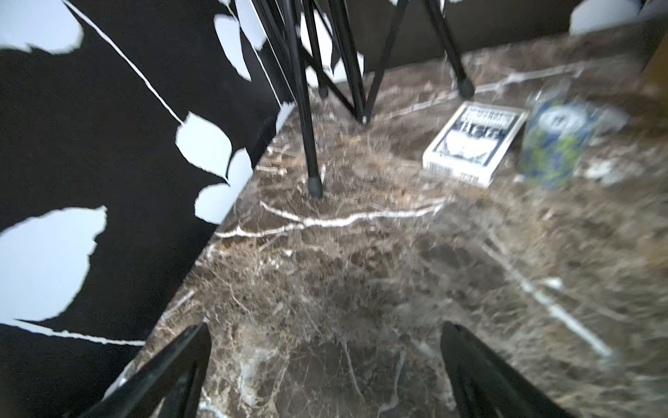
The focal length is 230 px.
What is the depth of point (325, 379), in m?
0.17
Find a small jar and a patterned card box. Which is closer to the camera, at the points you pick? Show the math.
Small jar: at (553, 145), depth: about 18.2 cm
Patterned card box: at (474, 142), depth: about 24.0 cm
Comparison: 18.2 < 24.0
Closer: small jar
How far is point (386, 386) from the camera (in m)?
0.16
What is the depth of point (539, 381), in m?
0.14
